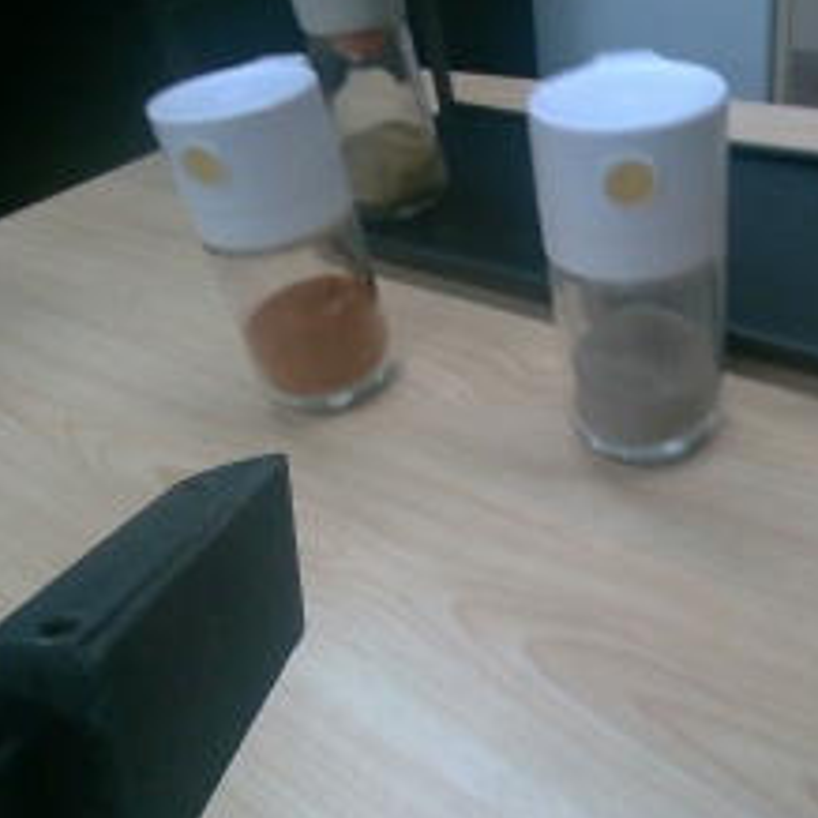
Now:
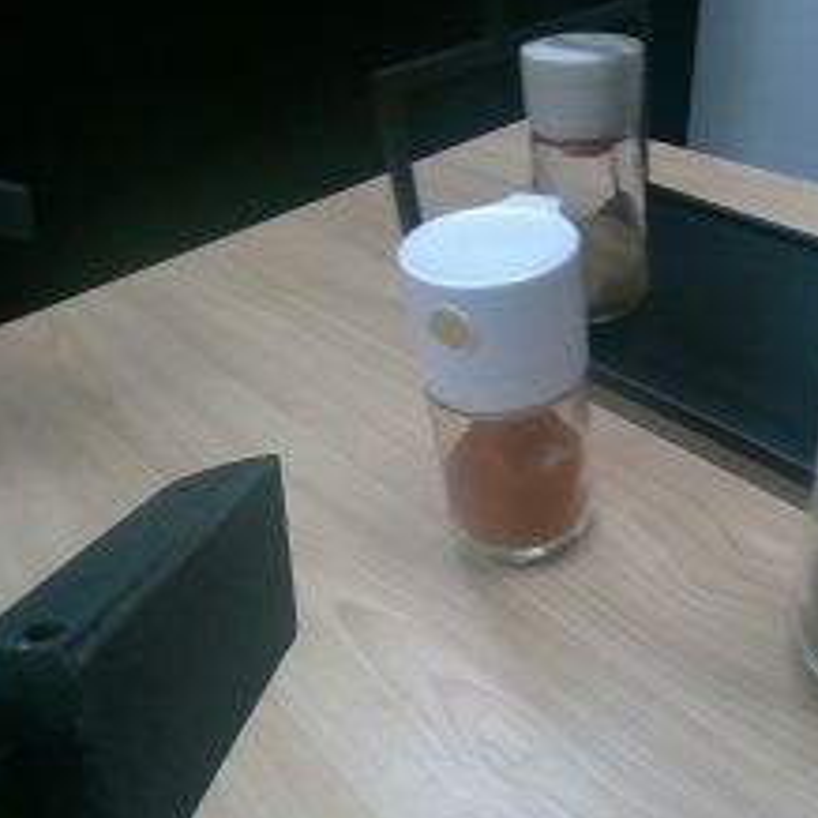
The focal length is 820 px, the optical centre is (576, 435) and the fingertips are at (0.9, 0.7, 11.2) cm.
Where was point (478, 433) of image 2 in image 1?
[272, 298]
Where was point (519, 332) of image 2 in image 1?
[267, 162]
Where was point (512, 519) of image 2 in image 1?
[307, 362]
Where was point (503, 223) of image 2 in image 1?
[251, 78]
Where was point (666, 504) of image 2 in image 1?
[466, 348]
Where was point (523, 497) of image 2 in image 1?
[312, 337]
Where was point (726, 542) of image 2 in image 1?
[519, 367]
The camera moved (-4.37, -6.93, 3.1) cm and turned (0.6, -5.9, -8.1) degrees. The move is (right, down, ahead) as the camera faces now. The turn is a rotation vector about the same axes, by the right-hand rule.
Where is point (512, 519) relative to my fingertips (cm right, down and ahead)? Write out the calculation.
In image 1: (307, 362)
Lens distortion: small
Without the rotation = (307, 362) rotated by (-0.6, 5.9, 8.1) degrees = (410, 342)
Parallax in y = 342 - 519 = -177 px
Pixels from centre = 342 - 435 = -93 px
Depth = (focal length * move down - pixels from centre * move ahead) / parallax = (820 * (-6.93) - (-93) * 3.1) / (-177) = (-5682.6 - (-288.3)) / (-177) = -5394.3 / (-177) = 30.5 cm
Right of the camera = (x - centre x) * depth / focal length = (512 - 576) * 30.5 / 820 = -2.4 cm
Down from the camera = (y - centre y) * depth / focal length = (519 - 435) * 30.5 / 820 = 3.1 cm
Offset = (right, down, depth) - fingertips = (-2.4, 3.1, 30.5) - (0.9, 0.7, 11.2) = (-3.3, 2.4, 19.3) cm
Between the fingers? no
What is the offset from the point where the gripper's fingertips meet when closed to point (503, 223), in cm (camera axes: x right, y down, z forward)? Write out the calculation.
In image 1: (251, 78)
Lens distortion: small
Without the rotation = (251, 78) rotated by (-0.6, 5.9, 8.1) degrees = (396, 64)
Parallax in y = 64 - 223 = -159 px
Pixels from centre = 64 - 435 = -371 px
Depth = (focal length * move down - pixels from centre * move ahead) / parallax = (820 * (-6.93) - (-371) * 3.1) / (-159) = (-5682.6 - (-1150.1)) / (-159) = -4532.5 / (-159) = 28.5 cm
Right of the camera = (x - centre x) * depth / focal length = (503 - 576) * 28.5 / 820 = -2.5 cm
Down from the camera = (y - centre y) * depth / focal length = (223 - 435) * 28.5 / 820 = -7.4 cm
Offset = (right, down, depth) - fingertips = (-2.5, -7.4, 28.5) - (0.9, 0.7, 11.2) = (-3.4, -8.1, 17.3) cm
Between the fingers? no
